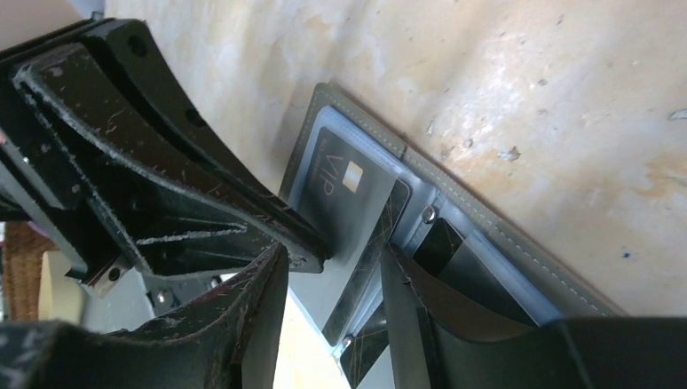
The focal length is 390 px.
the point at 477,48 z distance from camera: 12.7 centimeters
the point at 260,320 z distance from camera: 9.4 centimeters
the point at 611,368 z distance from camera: 3.1 centimeters
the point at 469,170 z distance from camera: 13.0 centimeters
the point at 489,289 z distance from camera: 12.1 centimeters
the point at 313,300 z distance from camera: 18.6 centimeters
